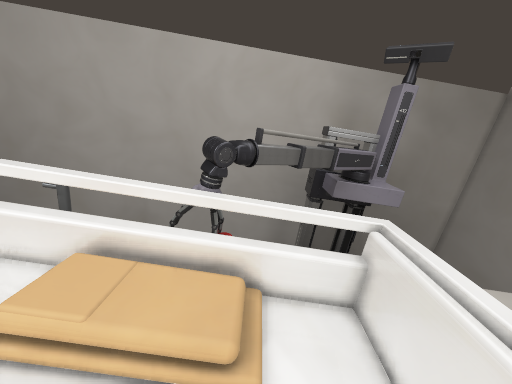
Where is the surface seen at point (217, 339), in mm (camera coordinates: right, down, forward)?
(-58, 223, 322)

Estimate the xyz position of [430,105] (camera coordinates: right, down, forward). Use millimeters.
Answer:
(1220, -605, 1489)

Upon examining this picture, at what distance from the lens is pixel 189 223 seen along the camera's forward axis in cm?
178.9

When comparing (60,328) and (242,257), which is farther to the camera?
(242,257)

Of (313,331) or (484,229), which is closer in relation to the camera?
(313,331)

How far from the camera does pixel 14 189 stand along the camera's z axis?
1.721 m

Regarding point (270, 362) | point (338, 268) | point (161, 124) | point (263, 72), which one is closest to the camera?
point (270, 362)

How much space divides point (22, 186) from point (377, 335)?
2502 mm

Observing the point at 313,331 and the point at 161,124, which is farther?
the point at 161,124

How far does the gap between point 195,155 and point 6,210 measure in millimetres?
1196

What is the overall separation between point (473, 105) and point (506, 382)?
1950 millimetres

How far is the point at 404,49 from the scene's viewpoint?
1.005 m

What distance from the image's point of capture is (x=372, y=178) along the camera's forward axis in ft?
3.951

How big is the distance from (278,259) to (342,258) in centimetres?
15.3

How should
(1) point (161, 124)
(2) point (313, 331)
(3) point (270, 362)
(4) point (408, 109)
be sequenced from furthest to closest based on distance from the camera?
(1) point (161, 124)
(4) point (408, 109)
(2) point (313, 331)
(3) point (270, 362)

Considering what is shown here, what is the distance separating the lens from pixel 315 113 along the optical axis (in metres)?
1.516

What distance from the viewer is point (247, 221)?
1.775 meters

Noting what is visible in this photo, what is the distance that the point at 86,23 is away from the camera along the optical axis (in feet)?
4.507

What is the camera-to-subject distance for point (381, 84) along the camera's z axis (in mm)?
1454

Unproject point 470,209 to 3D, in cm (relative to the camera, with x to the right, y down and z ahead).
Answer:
(159.7, 13.0, 158.5)

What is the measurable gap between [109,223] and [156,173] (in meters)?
1.281

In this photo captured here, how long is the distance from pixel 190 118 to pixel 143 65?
445mm

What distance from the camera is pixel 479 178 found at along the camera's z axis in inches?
61.30
